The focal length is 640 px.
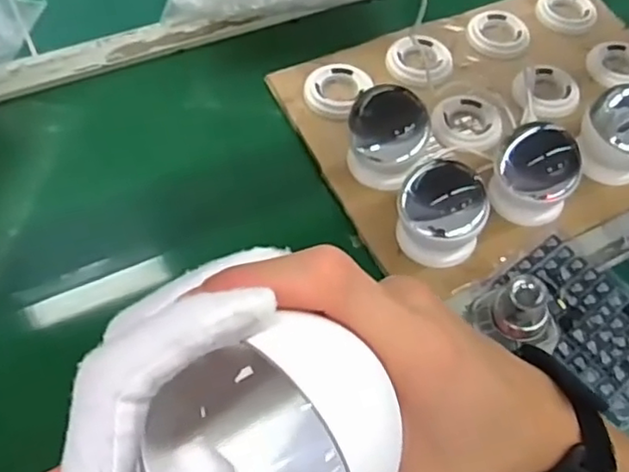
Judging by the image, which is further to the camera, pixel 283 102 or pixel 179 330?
pixel 283 102

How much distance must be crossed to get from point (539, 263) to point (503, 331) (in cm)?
15.3

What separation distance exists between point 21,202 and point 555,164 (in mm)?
563

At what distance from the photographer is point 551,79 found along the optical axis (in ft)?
2.305

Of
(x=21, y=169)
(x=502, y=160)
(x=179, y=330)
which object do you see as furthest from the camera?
(x=21, y=169)

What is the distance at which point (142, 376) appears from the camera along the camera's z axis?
6.69 inches

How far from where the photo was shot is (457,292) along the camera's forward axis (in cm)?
55.9

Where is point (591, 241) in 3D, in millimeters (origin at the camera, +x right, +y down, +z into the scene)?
(261, 5, 579)

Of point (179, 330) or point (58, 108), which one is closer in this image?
point (179, 330)

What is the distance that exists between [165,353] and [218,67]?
0.662 metres

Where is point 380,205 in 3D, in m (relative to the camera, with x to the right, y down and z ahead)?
(0.064, -0.027, 0.605)

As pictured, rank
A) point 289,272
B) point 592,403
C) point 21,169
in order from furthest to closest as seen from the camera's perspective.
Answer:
point 21,169 > point 592,403 > point 289,272

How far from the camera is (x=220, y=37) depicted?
76.9 cm

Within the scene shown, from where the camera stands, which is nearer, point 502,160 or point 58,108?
point 502,160

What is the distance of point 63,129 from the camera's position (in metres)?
0.775

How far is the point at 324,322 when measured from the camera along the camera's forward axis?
0.630 ft

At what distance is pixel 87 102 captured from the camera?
76.4 cm

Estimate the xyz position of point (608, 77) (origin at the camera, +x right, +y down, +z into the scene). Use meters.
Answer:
(0.332, -0.178, 0.702)

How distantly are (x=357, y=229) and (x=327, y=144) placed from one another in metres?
0.103

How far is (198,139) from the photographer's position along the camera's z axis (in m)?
0.795

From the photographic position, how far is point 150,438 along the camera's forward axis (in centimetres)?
17.4

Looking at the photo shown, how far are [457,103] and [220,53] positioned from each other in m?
0.286

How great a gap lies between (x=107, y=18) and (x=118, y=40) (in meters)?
0.389
